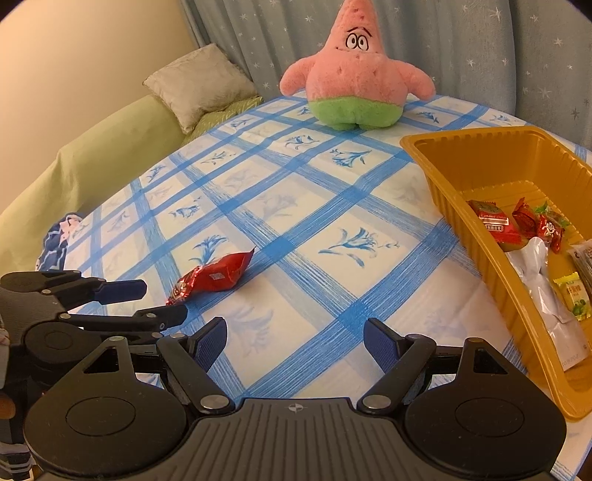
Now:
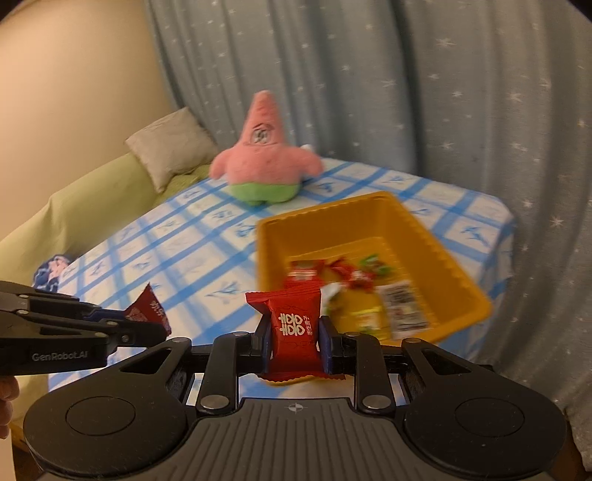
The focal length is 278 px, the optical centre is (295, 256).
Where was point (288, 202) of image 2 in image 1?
[391, 129]
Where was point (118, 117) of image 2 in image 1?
[135, 58]
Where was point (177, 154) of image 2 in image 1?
[207, 91]
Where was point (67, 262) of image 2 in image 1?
[80, 219]
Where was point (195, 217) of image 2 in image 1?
[257, 145]
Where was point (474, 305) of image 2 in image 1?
out of view
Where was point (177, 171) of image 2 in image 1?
[207, 108]
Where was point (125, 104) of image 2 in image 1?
[143, 45]
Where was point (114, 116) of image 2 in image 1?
[130, 58]
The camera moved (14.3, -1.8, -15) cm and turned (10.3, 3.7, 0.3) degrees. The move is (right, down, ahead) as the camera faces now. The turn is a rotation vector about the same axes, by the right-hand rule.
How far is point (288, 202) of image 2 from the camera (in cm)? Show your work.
In image 1: (391, 129)
Lens distortion: too large to triangulate
Estimated depth ≈ 59.0 cm
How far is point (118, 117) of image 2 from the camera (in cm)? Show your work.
In image 1: (135, 58)
Lens distortion: too large to triangulate
Estimated depth ≈ 127.8 cm
